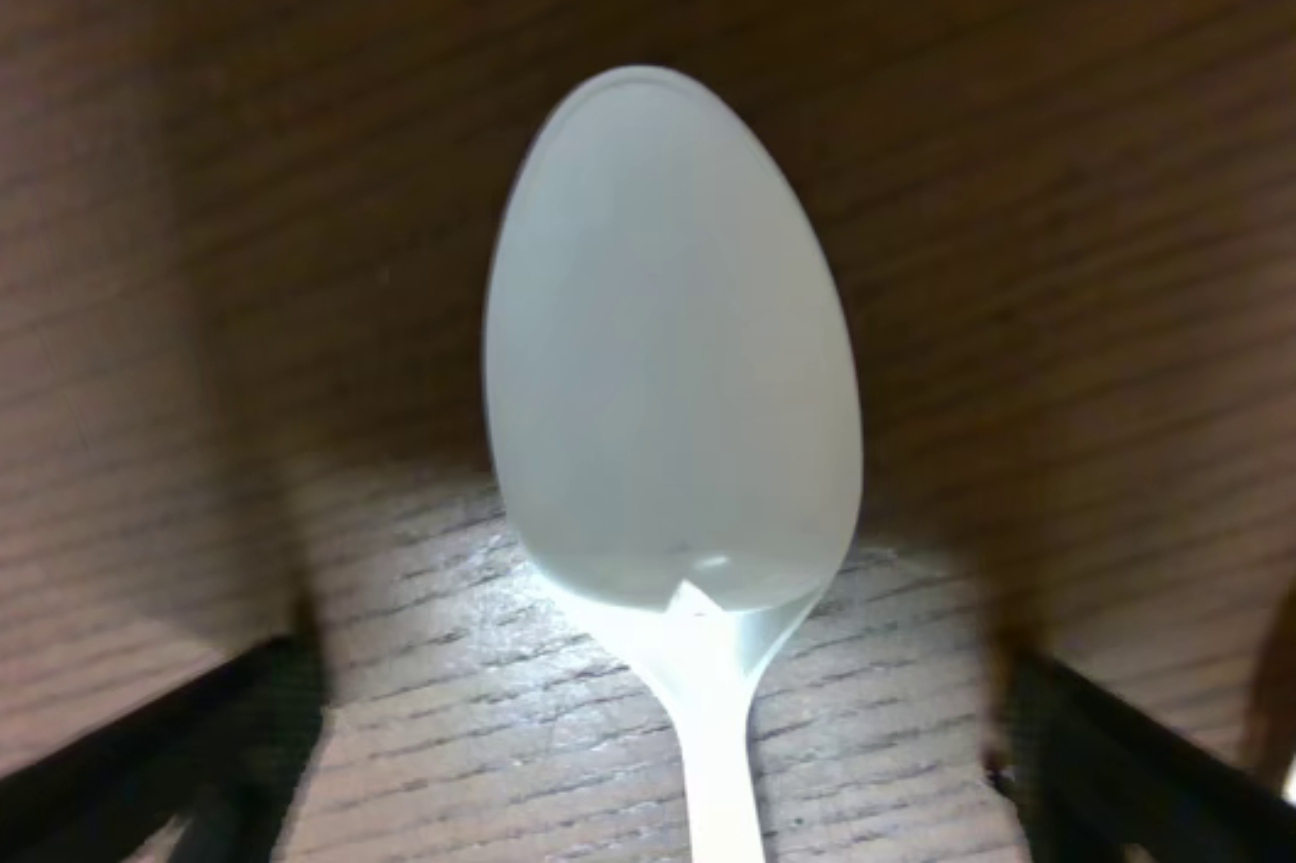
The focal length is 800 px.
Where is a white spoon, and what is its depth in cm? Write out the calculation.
Position in the image: (671, 387)
Edge pixels: (503, 484), (858, 445)
Apparent size = √((858 - 503)² + (484 - 445)²) = 357 px
Real size ≈ 3.8 cm
Depth = focal length · real size / apparent size = 800 · 3.8 / 357 = 8.5 cm
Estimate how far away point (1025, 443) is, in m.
0.08
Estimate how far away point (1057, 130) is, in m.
0.07
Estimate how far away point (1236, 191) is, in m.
0.07
